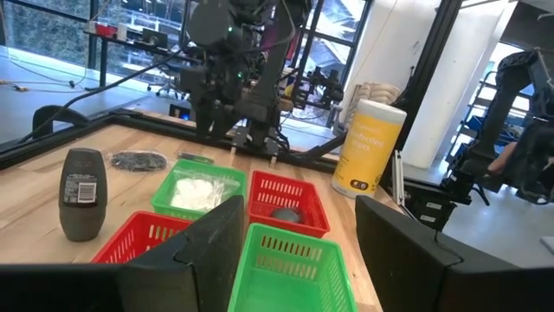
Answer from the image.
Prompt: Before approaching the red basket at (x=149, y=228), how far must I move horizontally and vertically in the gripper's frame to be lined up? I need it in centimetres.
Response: 15.3 centimetres to the left and 12.1 centimetres down

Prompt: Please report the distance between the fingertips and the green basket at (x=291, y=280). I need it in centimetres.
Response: 27.1 centimetres

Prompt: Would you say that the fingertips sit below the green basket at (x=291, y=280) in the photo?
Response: no

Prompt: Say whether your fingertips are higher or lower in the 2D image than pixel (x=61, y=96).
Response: lower

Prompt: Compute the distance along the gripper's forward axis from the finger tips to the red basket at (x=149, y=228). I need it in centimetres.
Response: 16.6 centimetres

